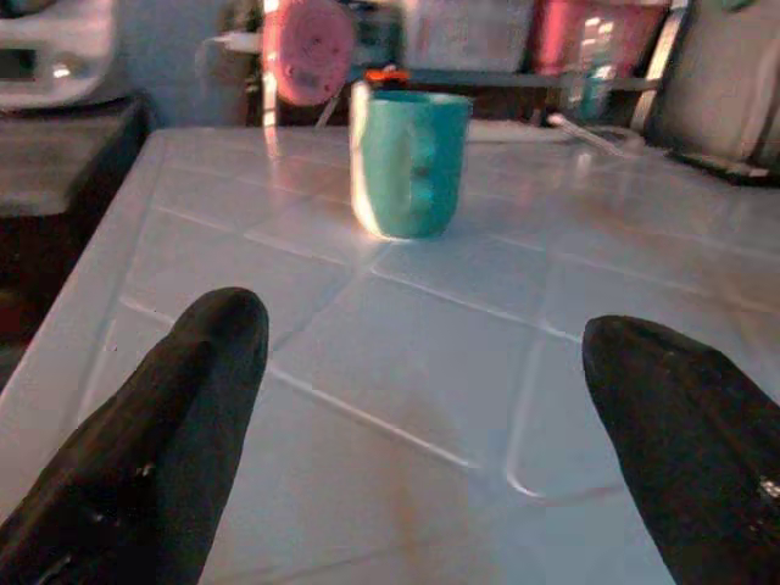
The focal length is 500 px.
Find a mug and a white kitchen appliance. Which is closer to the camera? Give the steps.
Mug: pixel (407, 137), depth: about 29.8 cm
White kitchen appliance: pixel (57, 45), depth: about 69.0 cm
Comparison: 29.8 < 69.0
Closer to the camera: mug
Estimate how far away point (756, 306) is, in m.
0.29
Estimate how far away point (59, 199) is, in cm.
41.4
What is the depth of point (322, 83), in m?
0.68
